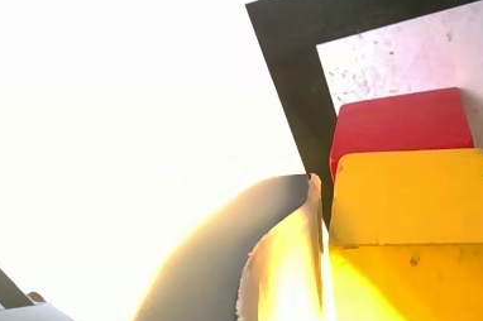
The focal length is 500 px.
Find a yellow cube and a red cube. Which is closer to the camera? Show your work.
Yellow cube: at (420, 252), depth ≈ 10.8 cm
Red cube: at (401, 127), depth ≈ 14.8 cm
Comparison: 10.8 < 14.8
Closer to the camera: yellow cube
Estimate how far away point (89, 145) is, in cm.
19.6
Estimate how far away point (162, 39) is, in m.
0.17
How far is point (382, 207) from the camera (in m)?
0.12
